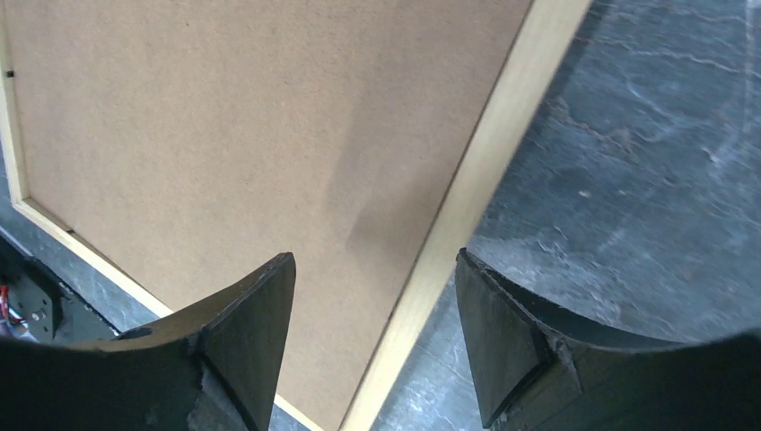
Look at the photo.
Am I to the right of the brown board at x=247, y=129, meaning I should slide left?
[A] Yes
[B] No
A
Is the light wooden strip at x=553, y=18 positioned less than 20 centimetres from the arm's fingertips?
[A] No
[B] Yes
B
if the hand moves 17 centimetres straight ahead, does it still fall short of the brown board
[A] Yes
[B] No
B
